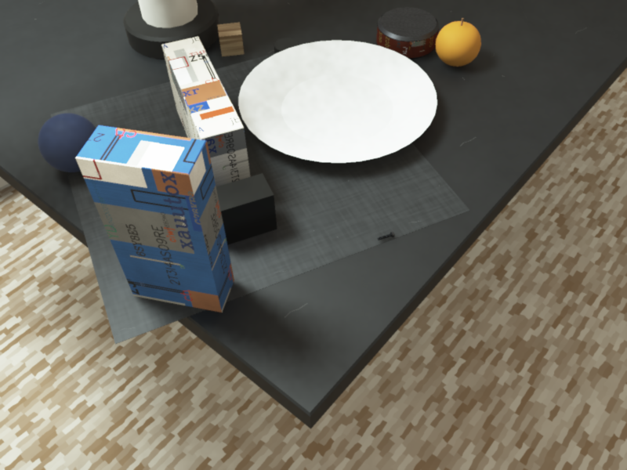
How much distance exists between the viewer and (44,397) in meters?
1.329

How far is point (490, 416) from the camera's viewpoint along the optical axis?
1282 mm

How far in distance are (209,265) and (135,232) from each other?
67mm

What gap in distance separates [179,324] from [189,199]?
102.7 cm

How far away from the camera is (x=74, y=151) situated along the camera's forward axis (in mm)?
674

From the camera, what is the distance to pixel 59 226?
165.0 cm

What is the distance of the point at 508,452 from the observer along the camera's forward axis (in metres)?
1.233

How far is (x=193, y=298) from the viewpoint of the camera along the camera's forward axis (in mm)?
577

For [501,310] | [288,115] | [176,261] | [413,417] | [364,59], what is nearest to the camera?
[176,261]

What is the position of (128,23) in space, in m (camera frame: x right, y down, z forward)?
(-0.259, -0.296, 0.861)

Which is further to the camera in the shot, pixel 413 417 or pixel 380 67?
pixel 413 417

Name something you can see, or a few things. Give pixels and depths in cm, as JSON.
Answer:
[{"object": "box", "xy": [207, 109], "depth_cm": 63.3}, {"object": "ball", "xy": [64, 140], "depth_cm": 66.7}, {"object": "plate", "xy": [337, 101], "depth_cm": 78.7}]

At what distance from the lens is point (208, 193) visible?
0.496m

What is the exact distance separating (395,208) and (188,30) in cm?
40.6

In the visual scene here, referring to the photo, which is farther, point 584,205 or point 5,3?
point 584,205

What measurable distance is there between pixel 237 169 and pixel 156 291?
156mm

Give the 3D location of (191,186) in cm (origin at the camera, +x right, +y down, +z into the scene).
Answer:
(-9.1, -3.6, 45.7)

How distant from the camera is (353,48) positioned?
32.99 inches
